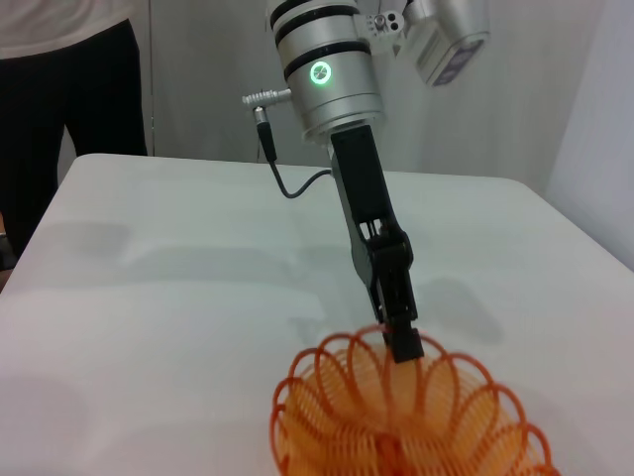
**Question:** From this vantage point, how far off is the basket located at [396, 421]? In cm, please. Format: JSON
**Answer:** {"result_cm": 37.1}

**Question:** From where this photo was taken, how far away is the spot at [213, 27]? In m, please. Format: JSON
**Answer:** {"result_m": 1.420}

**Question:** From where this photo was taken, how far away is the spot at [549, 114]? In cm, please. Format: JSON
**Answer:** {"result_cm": 87.6}

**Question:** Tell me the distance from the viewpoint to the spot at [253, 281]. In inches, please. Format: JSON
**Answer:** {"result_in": 21.6}

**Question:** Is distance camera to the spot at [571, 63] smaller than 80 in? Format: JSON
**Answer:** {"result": true}

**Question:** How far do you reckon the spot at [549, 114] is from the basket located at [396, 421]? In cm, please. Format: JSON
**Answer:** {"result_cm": 64.8}

